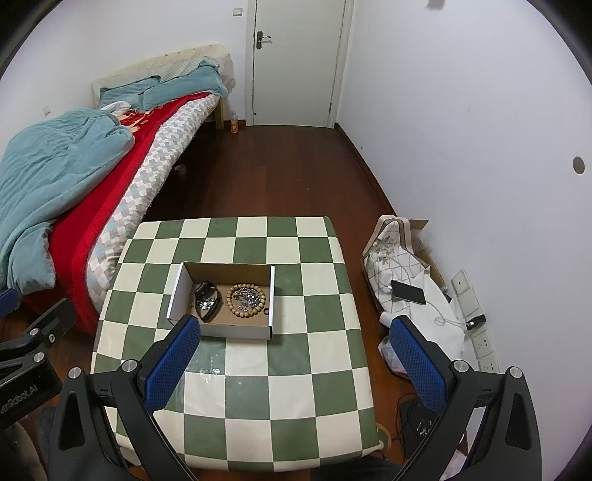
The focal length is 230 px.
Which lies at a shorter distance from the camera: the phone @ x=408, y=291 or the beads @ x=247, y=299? The beads.
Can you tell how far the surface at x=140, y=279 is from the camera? 44.4 cm.
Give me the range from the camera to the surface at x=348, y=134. 190.4 cm.
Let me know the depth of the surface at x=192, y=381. 32.9 cm.
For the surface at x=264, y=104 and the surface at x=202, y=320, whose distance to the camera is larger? The surface at x=264, y=104.
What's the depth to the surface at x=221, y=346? 38.1 cm.
